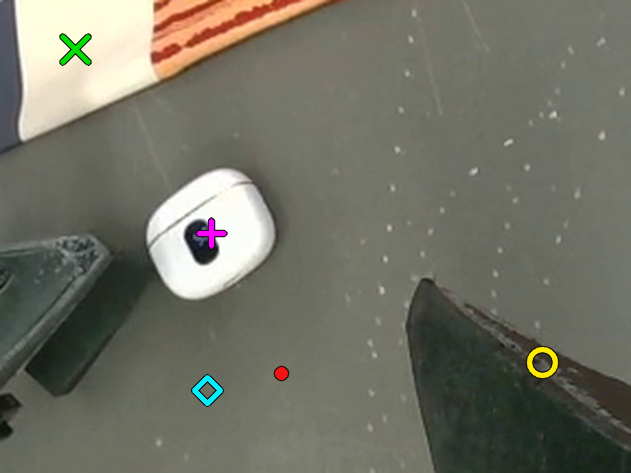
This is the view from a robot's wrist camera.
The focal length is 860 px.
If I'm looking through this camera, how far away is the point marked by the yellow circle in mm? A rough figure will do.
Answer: around 115mm
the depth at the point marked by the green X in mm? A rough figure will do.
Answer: around 419mm
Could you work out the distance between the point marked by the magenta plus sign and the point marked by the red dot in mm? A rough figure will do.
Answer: around 63mm
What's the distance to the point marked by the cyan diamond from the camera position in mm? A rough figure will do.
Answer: around 364mm
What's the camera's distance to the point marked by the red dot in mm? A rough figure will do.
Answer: around 349mm
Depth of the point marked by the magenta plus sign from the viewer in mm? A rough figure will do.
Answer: around 345mm
